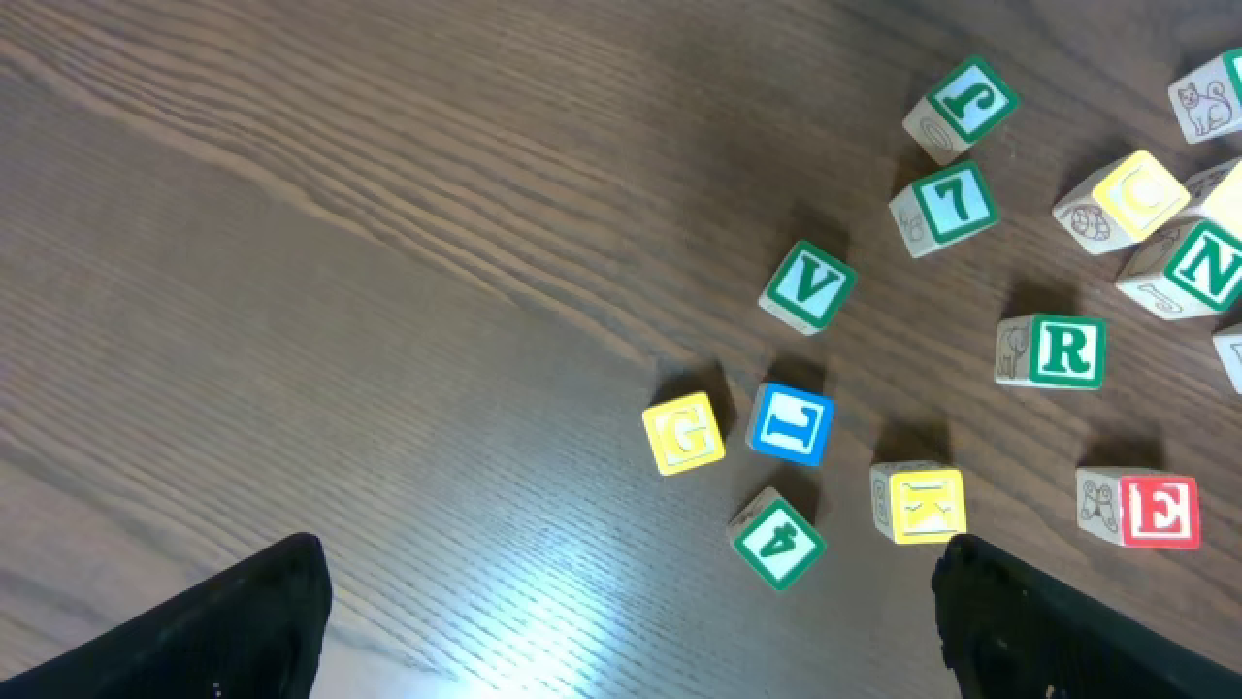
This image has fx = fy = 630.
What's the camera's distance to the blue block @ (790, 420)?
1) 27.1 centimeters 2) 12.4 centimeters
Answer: 1
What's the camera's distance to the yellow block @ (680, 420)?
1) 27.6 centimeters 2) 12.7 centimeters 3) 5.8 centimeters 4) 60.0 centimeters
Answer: 1
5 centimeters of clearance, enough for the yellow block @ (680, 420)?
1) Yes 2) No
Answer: 1
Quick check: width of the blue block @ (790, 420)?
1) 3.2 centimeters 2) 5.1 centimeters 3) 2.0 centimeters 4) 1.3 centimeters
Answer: 1
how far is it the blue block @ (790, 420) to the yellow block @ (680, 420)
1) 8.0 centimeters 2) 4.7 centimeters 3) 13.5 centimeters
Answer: 2
